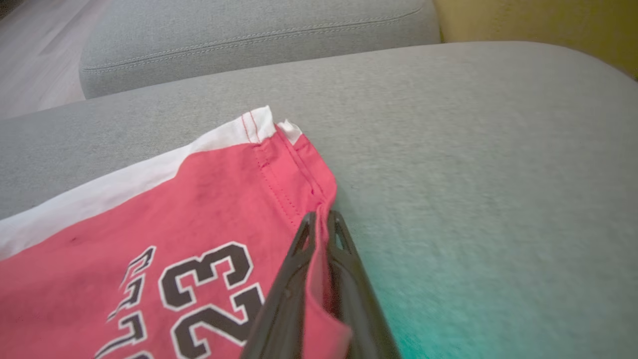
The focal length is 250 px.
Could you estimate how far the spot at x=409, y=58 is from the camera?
The depth is 7.8 in.
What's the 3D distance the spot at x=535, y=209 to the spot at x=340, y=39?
11.8 in or so.
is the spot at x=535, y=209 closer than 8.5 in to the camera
yes
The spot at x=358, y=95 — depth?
It's 6.9 in away.
